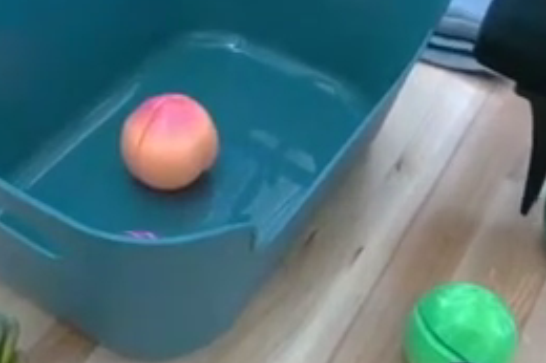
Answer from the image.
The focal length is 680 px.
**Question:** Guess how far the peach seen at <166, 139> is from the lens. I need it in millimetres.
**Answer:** About 366 mm

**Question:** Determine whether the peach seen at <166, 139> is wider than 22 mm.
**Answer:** Yep

